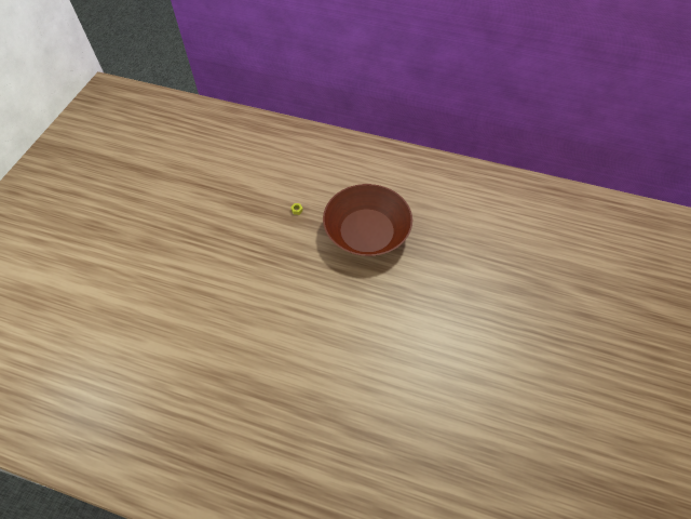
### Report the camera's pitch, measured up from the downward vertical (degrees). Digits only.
33

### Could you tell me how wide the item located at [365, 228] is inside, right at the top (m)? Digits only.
0.126

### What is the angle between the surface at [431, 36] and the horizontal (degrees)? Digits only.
90

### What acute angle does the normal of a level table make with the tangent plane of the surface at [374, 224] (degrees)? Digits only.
90

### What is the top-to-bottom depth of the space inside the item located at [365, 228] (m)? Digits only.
0.030

